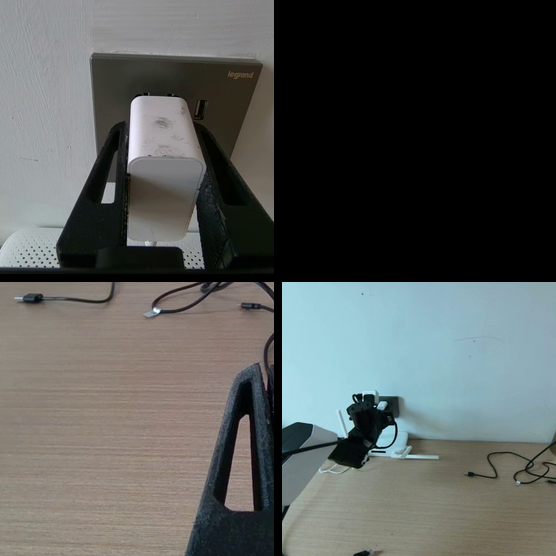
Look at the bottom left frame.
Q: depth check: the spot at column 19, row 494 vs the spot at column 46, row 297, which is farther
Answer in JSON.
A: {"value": "spot at column 46, row 297"}
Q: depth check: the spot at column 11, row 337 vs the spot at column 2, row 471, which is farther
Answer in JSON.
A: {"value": "spot at column 11, row 337"}
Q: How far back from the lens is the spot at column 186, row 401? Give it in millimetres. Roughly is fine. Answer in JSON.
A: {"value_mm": 346}
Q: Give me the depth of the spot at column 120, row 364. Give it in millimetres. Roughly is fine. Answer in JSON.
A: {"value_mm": 398}
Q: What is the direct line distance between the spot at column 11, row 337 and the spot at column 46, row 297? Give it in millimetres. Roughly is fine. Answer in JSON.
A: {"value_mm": 83}
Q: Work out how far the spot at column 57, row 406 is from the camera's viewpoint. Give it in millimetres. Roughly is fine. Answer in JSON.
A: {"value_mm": 366}
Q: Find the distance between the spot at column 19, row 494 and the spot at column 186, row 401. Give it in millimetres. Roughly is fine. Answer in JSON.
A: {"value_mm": 137}
